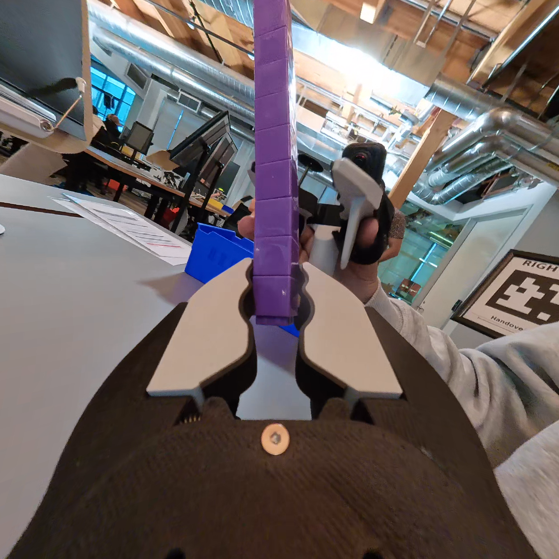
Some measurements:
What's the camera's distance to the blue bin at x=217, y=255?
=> Roughly 44.9 cm.
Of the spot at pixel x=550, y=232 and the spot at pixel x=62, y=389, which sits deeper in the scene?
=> That would be the spot at pixel x=550, y=232.
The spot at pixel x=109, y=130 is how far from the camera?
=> I'd estimate 356.5 cm.
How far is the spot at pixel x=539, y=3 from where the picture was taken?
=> 164.2 cm or so.
